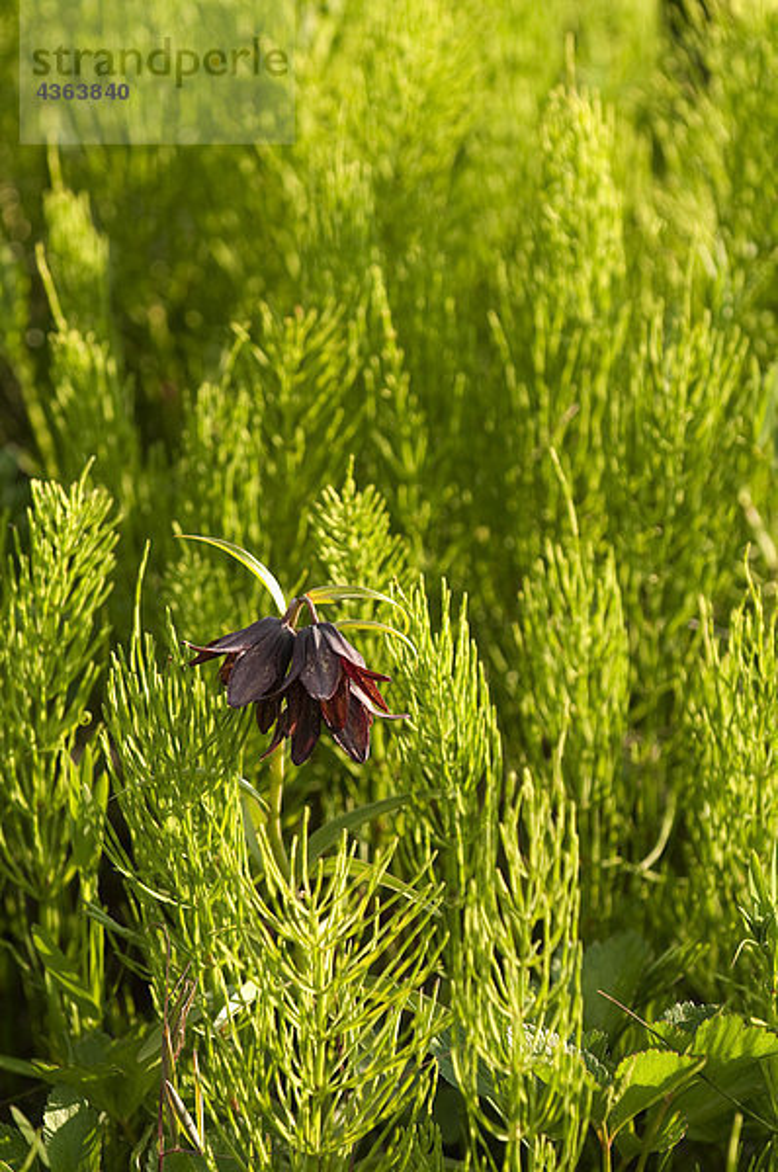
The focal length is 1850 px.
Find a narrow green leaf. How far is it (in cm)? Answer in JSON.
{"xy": [384, 879], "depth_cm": 46.8}
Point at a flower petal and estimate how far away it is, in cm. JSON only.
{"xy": [235, 639], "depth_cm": 45.2}
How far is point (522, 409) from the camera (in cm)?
62.4
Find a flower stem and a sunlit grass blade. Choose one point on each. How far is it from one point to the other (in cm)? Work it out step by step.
Flower stem: pixel (278, 811), depth ≈ 47.1 cm
Sunlit grass blade: pixel (247, 563), depth ≈ 45.9 cm
Offset in the image plane ≈ 6.3 cm
Depth offset = 47.1 - 45.9 = 1.2 cm
Distance = √(offset in the image plane² + depth offset²) = √(6.3² + 1.2²) = 6.4 cm
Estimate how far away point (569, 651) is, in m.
0.529
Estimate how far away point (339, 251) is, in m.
0.636
